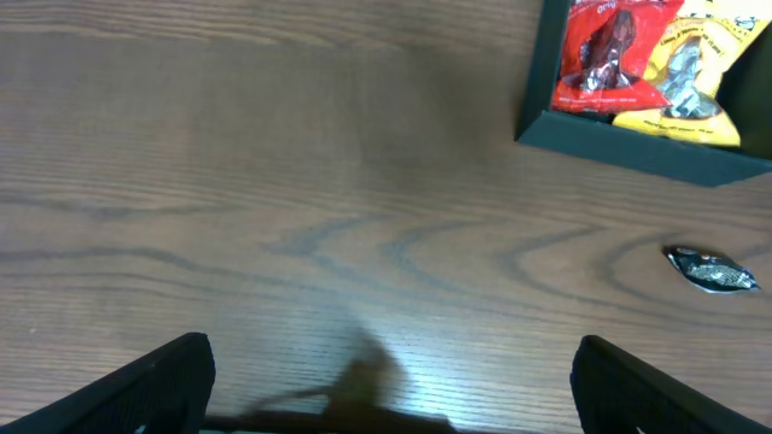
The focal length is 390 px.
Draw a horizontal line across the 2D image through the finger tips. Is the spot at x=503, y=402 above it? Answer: No.
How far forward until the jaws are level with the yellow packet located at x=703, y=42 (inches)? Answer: The yellow packet located at x=703, y=42: 13 in.
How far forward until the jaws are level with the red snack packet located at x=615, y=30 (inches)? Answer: The red snack packet located at x=615, y=30: 12 in.
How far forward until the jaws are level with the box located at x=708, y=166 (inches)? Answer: The box located at x=708, y=166: 10 in.
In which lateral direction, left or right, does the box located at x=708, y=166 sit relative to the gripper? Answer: It's right for the box located at x=708, y=166.
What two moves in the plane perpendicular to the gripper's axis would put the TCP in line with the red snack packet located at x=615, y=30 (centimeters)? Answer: Go 20 cm right and 7 cm up.
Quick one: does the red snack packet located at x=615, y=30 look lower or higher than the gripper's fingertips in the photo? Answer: In the photo, the red snack packet located at x=615, y=30 appears higher than the gripper's fingertips.
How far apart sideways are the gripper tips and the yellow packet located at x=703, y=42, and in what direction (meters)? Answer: That's 0.29 m right.
